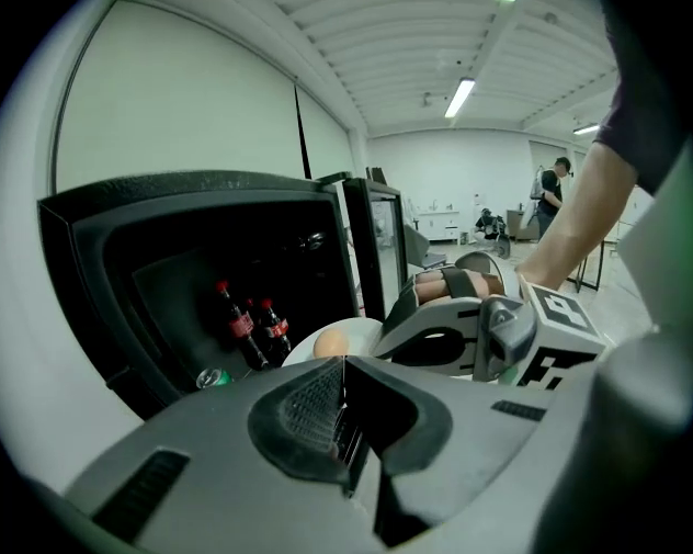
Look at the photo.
The surface at (329,144) is how far from the camera? Tell me briefly.
Answer:
185 cm or so.
Would the surface at (486,219) be farther from the viewpoint than the surface at (317,166)? (Y/N)
Answer:
Y
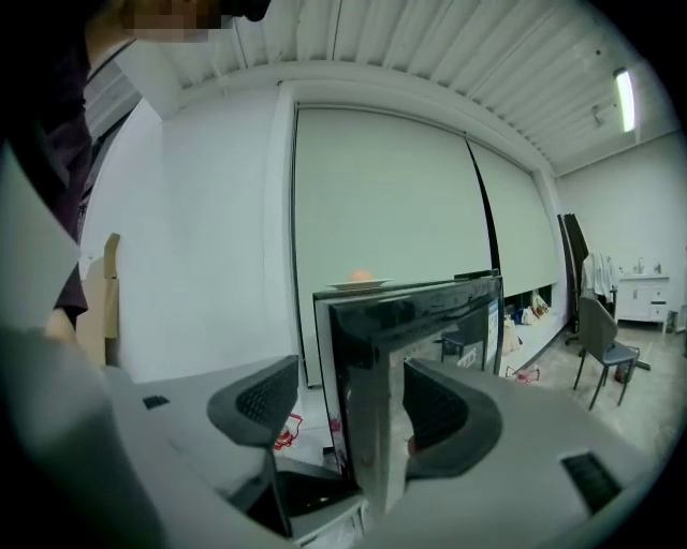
The surface at (371,217) is how far from the camera? Tell me briefly.
Answer:
100 cm or so.
Would the surface at (408,224) be farther from the viewpoint than the surface at (316,385)? (Y/N)
Answer:
Y
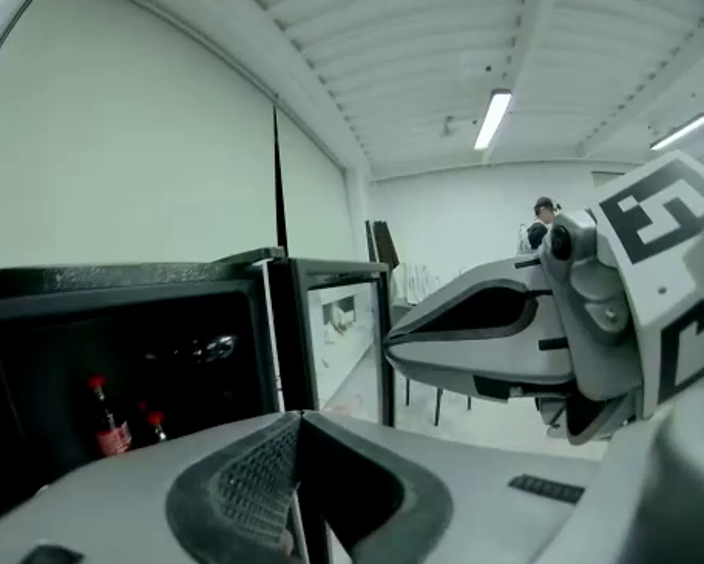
The surface at (505,244) is how far from the camera? Tell me briefly.
Answer:
355 cm or so.
Would the surface at (175,119) be farther from the viewpoint than the surface at (326,238)? (Y/N)
Answer:
N
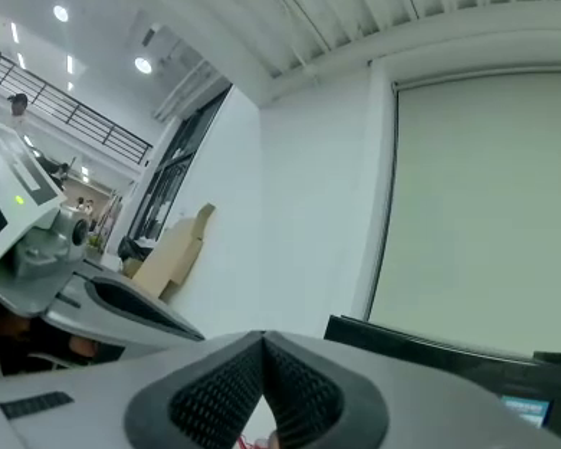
The surface at (111,264) is how far from the camera? Tell me briefly.
Answer:
188 cm or so.
Would the surface at (377,66) be farther from the viewpoint than the surface at (344,245)? (Y/N)
Answer:
Y
